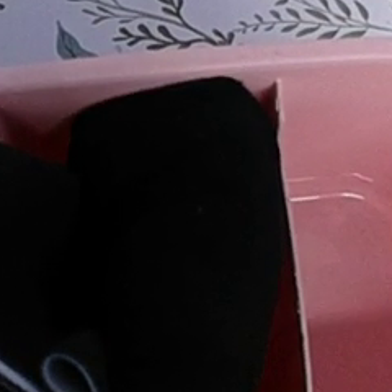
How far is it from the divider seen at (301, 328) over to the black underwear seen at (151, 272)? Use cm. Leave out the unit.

3.8

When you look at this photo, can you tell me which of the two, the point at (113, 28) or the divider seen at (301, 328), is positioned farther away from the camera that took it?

point at (113, 28)

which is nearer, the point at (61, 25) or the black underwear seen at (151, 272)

black underwear seen at (151, 272)

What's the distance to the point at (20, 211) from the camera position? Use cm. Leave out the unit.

8.8

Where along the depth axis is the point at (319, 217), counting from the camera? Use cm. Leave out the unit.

18.2

